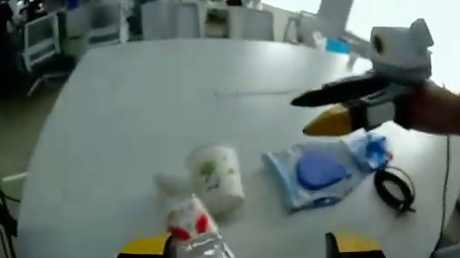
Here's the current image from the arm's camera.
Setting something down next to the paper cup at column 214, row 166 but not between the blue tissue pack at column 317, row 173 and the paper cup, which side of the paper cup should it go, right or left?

left

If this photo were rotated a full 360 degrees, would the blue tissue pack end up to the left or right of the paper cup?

right

